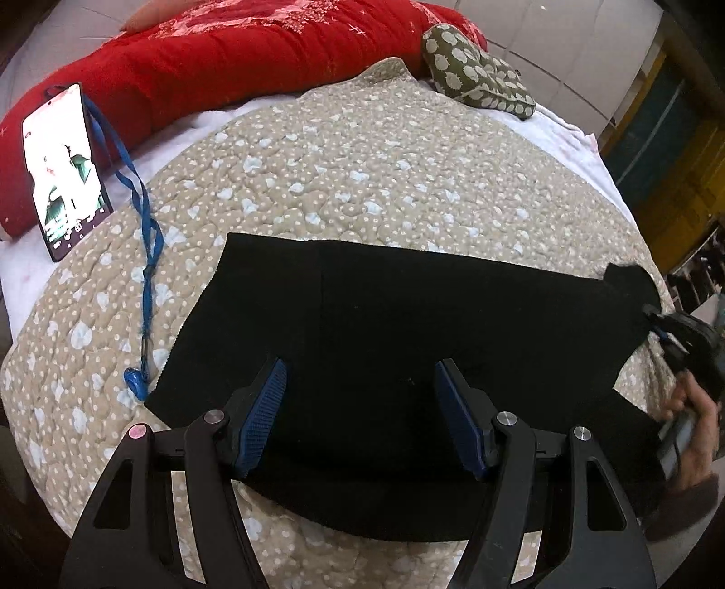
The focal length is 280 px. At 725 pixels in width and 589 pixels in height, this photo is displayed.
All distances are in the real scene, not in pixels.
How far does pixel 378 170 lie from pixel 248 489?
0.864ft

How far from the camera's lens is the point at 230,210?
18.6 cm

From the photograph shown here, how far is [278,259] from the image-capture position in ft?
0.539

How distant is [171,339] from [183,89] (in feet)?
0.882

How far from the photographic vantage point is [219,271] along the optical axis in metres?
0.157

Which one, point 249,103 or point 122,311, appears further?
point 249,103

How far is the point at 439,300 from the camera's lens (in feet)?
0.525

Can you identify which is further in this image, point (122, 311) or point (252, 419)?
point (122, 311)

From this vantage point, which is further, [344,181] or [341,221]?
[344,181]

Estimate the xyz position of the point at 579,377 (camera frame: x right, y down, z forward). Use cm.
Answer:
(15.2, 5.6, 14.1)

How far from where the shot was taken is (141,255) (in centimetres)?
14.4

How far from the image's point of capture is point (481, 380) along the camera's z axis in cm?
14.1

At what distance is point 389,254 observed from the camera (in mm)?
173

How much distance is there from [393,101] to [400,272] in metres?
0.372

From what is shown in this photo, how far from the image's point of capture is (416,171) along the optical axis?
0.259m

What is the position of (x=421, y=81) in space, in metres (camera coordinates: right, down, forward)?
(0.145, -0.500, 0.498)

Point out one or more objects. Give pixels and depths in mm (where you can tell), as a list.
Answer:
- beige quilted bedspread (363, 159): 248 mm
- green patterned cushion (480, 77): 412 mm
- lit phone (66, 172)
- blue lanyard (147, 296): 130 mm
- red blanket (227, 59)

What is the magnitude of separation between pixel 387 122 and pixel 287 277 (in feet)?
0.923
